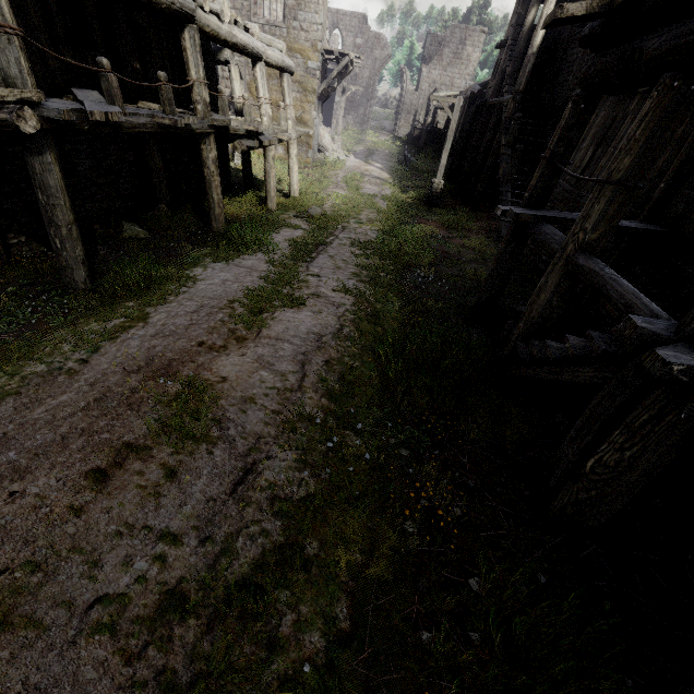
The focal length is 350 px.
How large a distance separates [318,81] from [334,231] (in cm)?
1616

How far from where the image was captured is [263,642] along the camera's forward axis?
2357mm

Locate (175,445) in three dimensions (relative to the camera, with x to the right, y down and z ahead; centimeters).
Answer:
(-173, 99, 351)

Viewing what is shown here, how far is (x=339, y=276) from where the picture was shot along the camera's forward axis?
8.19 m

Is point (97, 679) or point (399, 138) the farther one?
point (399, 138)

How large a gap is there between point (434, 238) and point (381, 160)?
18.7 metres

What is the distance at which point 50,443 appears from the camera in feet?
11.0

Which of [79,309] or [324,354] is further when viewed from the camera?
[79,309]

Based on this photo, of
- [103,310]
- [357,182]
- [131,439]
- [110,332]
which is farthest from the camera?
[357,182]

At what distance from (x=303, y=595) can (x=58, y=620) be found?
5.28 feet

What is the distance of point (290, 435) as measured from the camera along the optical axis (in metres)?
3.91

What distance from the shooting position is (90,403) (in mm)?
3875

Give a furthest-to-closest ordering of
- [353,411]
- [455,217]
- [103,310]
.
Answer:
[455,217]
[103,310]
[353,411]

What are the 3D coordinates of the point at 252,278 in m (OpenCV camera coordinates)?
(-1.99, -1.43, 7.34)

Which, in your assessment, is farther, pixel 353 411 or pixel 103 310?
pixel 103 310

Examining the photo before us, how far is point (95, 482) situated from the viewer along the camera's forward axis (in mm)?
3120

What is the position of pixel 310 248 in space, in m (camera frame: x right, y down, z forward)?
(-1.04, -2.79, 9.85)

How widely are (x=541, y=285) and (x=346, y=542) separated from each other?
4.25m

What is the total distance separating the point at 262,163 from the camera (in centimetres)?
2206

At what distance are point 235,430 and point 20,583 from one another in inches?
75.3

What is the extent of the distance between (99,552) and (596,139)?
12.0 meters

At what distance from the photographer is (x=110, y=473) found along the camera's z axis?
322 cm

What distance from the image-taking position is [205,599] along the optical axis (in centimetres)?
245
